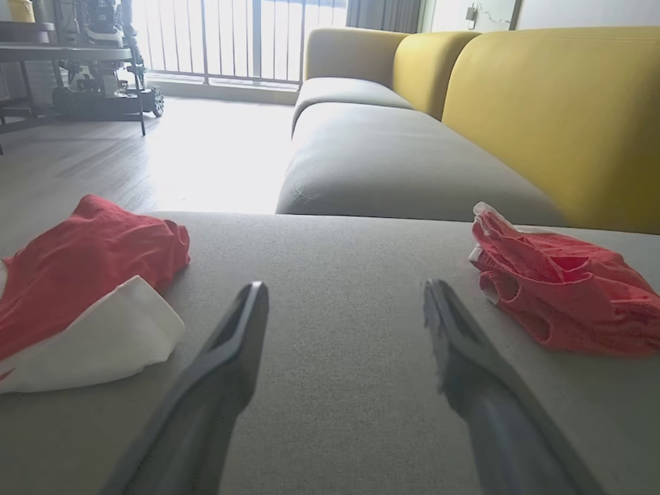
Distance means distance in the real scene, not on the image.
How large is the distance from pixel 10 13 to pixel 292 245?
3.554 meters

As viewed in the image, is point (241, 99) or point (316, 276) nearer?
point (316, 276)

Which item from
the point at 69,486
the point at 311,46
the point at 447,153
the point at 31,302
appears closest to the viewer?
the point at 69,486

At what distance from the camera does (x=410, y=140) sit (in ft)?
3.483

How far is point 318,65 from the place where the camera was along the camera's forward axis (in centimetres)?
285.3

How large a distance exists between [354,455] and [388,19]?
3962mm

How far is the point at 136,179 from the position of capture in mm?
1751

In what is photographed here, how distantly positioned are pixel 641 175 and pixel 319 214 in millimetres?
591

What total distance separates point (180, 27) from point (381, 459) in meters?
4.348

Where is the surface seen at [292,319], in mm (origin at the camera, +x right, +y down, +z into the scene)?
(-31, 60, 329)

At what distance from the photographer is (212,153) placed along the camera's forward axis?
7.245 feet

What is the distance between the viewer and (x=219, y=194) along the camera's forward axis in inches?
65.84

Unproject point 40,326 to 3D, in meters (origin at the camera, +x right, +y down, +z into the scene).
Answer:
(-0.201, 0.055, 0.276)

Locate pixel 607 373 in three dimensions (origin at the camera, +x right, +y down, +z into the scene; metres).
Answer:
(0.216, 0.098, 0.292)

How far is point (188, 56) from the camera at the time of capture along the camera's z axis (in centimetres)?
383.5

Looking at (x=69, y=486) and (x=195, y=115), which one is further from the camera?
(x=195, y=115)

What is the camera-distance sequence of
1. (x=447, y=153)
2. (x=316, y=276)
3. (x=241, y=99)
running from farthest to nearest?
(x=241, y=99) > (x=447, y=153) > (x=316, y=276)

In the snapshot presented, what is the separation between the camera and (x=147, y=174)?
1.822 meters

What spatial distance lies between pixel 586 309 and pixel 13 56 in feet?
7.930

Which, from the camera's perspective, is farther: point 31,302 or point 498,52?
point 498,52

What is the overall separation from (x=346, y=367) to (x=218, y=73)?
4.181 metres

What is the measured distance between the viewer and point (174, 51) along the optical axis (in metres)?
3.806

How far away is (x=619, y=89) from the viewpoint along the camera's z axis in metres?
0.706
